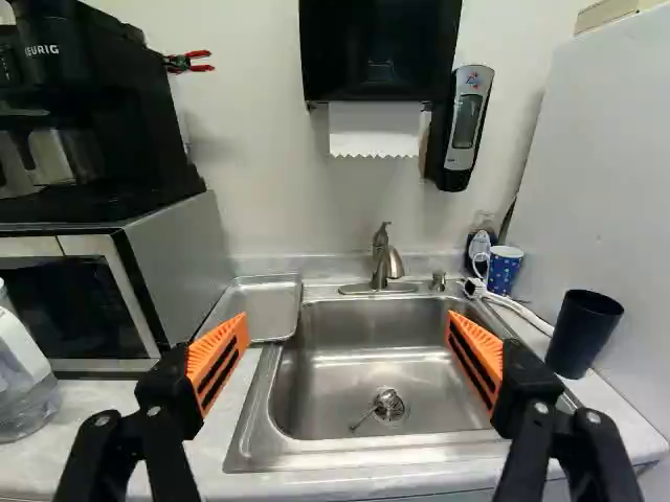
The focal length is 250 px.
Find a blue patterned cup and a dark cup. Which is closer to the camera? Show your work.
Blue patterned cup: pixel (505, 270), depth ≈ 72.9 cm
Dark cup: pixel (583, 333), depth ≈ 45.6 cm
Compare the depths: 45.6 < 72.9
Closer: dark cup
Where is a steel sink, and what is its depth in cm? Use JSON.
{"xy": [345, 449], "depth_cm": 39.6}
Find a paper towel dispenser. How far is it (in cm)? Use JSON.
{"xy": [379, 48], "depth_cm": 45.2}
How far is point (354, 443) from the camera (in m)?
0.40
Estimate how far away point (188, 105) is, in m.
0.66
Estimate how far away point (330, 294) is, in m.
0.80
